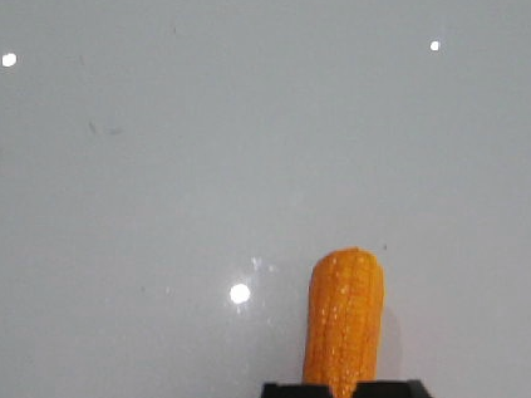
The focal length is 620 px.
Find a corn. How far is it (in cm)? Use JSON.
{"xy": [345, 289], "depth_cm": 34.6}
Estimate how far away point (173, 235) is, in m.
0.43
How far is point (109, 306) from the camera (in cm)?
40.0
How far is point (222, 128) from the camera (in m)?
0.48
